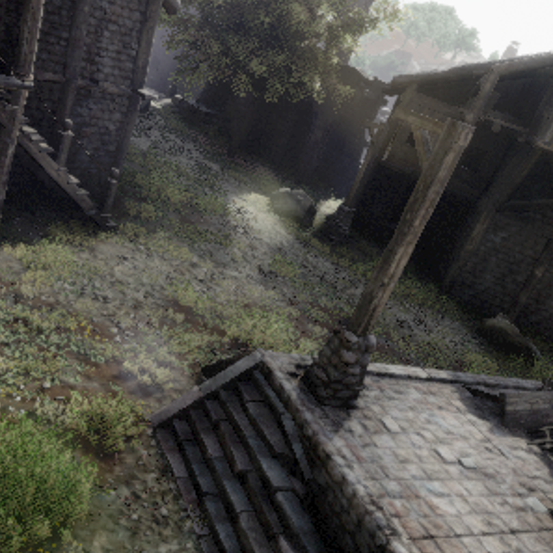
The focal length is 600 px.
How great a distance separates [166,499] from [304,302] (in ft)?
33.2

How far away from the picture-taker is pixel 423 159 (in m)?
9.24

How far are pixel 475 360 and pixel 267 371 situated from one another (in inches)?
362

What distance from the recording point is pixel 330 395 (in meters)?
9.92

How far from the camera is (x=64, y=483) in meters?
8.21

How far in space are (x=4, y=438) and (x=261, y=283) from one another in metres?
10.9

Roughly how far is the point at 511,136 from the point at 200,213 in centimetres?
1229

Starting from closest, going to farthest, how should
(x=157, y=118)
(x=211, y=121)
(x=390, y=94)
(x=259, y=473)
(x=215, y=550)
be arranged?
(x=215, y=550) < (x=259, y=473) < (x=390, y=94) < (x=157, y=118) < (x=211, y=121)

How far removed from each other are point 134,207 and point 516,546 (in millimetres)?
14494

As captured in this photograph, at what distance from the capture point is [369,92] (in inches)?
1329

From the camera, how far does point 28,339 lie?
10792 millimetres

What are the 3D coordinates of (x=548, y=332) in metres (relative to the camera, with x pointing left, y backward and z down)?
(-10.25, -24.09, 2.13)

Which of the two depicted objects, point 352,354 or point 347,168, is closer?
point 352,354

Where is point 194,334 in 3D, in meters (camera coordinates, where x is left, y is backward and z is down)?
(1.96, -13.68, 1.33)

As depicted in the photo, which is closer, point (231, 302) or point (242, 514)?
point (242, 514)

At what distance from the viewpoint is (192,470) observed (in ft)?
30.3

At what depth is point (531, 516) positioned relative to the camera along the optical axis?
9.45 m

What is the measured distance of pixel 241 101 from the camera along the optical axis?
37.2 m

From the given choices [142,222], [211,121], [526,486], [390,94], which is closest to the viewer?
[526,486]

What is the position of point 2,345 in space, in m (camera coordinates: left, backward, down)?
(5.03, -10.42, 1.25)

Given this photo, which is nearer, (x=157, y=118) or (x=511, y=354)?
(x=511, y=354)

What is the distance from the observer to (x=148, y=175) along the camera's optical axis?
22.1 meters

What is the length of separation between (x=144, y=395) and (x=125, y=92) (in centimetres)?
1079
